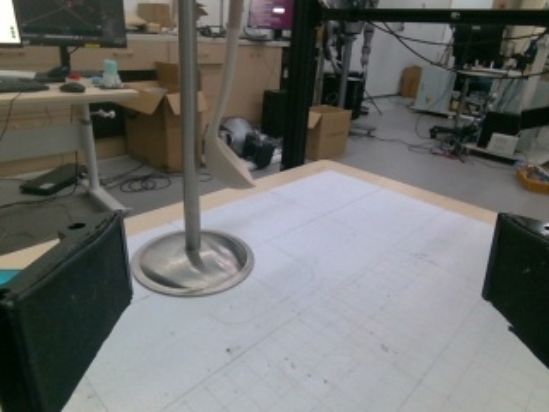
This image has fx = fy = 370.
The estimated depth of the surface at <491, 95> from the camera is 3.6 meters.
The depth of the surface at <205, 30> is 3.2 meters.
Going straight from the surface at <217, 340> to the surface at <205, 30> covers 3.3 meters.
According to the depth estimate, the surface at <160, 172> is 2.5 meters from the camera.
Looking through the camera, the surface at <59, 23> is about 1.6 meters away.
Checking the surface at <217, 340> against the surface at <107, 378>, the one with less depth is the surface at <107, 378>.
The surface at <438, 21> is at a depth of 1.1 meters.
